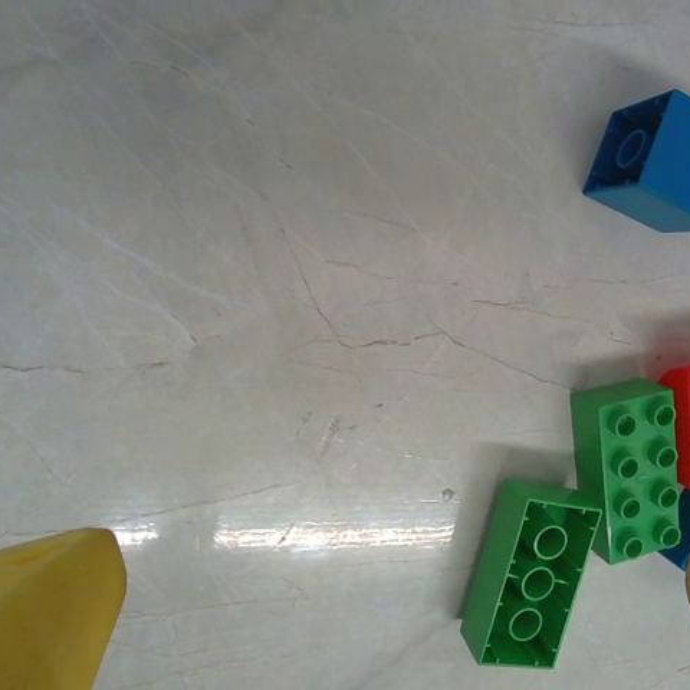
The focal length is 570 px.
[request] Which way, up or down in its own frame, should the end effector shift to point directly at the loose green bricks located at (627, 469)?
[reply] It's down.
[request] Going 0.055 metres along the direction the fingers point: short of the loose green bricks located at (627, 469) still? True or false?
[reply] True
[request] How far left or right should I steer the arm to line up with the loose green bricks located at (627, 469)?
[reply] 0.082 metres right, approximately.
